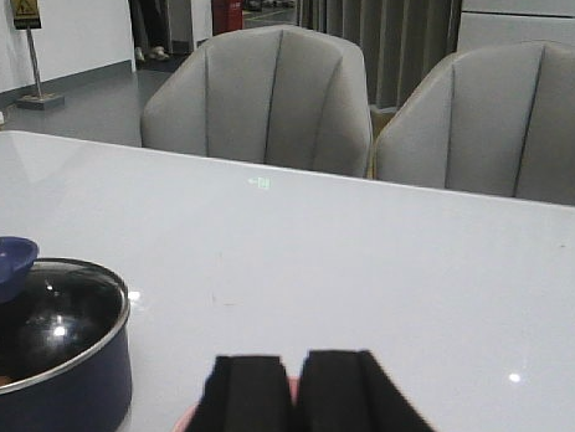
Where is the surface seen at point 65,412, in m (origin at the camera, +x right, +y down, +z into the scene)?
(-0.148, 0.131, 0.404)

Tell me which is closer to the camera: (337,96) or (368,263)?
(368,263)

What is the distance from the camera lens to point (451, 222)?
78.5 cm

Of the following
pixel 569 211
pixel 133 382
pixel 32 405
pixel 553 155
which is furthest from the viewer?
pixel 553 155

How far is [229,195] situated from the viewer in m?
0.872

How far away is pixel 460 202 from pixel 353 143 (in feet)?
1.040

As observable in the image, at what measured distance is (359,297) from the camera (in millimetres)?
623

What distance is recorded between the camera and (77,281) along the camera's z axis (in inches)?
19.02

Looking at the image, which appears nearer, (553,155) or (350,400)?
(350,400)

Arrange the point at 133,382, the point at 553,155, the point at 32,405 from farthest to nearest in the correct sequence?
the point at 553,155 > the point at 133,382 > the point at 32,405

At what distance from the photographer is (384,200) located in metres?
0.853

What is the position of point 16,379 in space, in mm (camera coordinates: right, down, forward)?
(-169, 102, 380)

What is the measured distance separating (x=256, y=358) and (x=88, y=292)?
0.397 m

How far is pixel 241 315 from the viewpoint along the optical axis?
591 millimetres

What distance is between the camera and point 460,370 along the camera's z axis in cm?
51.8

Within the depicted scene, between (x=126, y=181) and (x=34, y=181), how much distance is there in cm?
13.7

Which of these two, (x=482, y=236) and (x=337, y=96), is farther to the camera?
(x=337, y=96)

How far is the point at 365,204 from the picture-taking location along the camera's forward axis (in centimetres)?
84.4

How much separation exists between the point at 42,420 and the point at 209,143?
3.085 ft

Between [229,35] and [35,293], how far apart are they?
93.9 centimetres

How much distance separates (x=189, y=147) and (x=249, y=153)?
125 millimetres

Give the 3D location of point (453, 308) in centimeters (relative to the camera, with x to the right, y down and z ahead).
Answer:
(16.4, 9.1, 60.4)

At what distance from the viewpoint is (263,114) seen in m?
1.279
